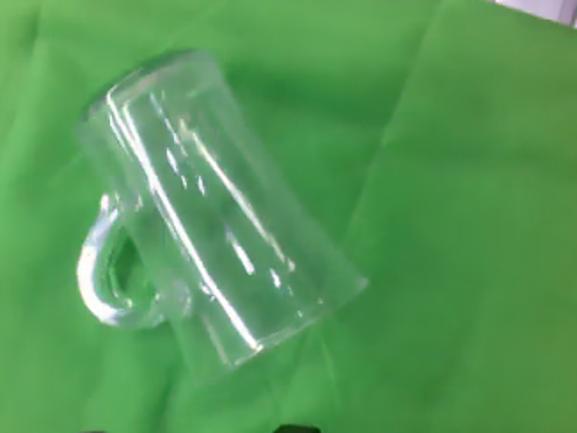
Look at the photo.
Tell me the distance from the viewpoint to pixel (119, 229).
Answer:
Pixel (119, 229) sits about 396 mm away.
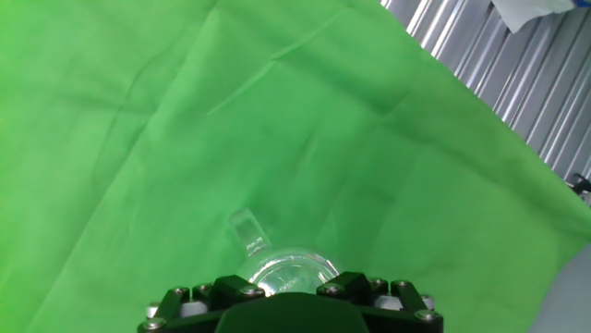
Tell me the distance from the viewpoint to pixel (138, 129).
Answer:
Pixel (138, 129) sits about 277 mm away.
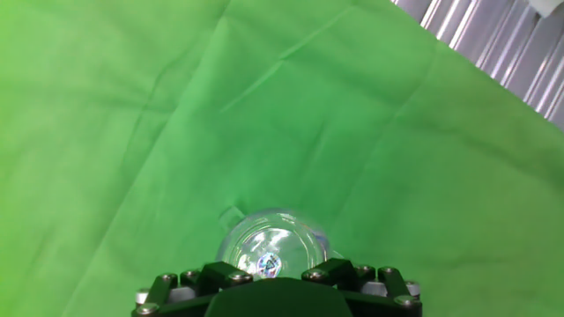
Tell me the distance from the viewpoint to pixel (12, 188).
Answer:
Pixel (12, 188) sits about 279 mm away.
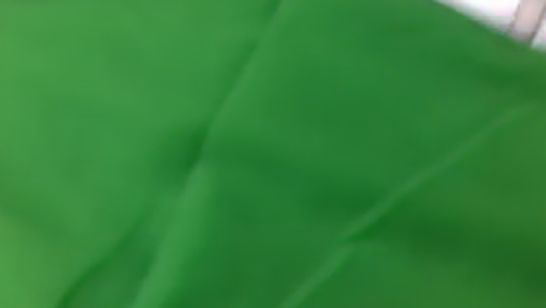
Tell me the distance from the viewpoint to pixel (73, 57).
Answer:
Pixel (73, 57) sits about 311 mm away.
